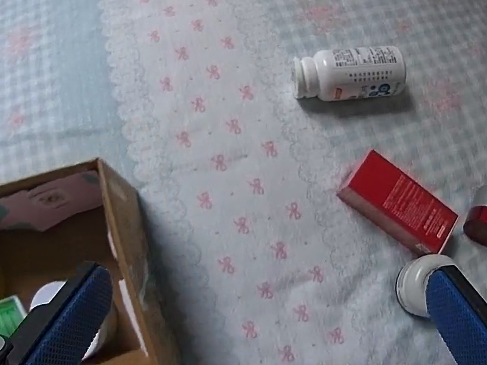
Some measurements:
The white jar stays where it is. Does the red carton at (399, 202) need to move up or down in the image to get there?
Down
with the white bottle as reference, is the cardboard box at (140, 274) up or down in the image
Down
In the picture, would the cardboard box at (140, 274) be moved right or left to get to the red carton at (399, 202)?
Right
